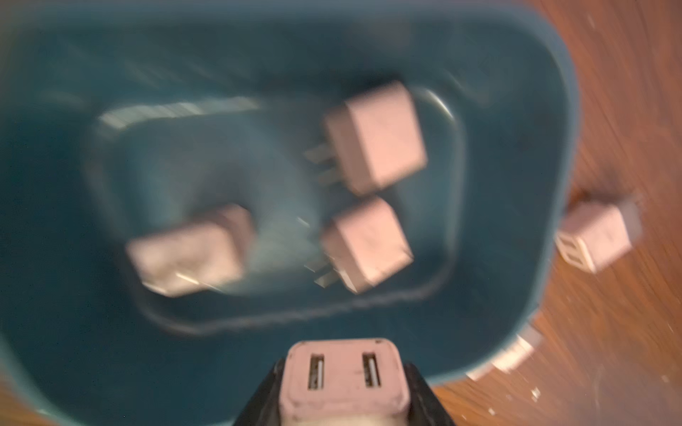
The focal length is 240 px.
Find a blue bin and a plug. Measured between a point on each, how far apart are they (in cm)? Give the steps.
Blue bin: at (162, 108), depth ≈ 12.4 cm
Plug: at (344, 382), depth ≈ 7.0 cm
Gap in the image plane ≈ 13.6 cm
Depth gap = 12.4 − 7.0 = 5.4 cm
Total distance = √(gap in the image plane² + depth gap²) = √(13.6² + 5.4²) = 14.6 cm
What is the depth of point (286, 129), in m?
0.141
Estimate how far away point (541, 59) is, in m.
0.098
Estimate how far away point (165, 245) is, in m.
0.109
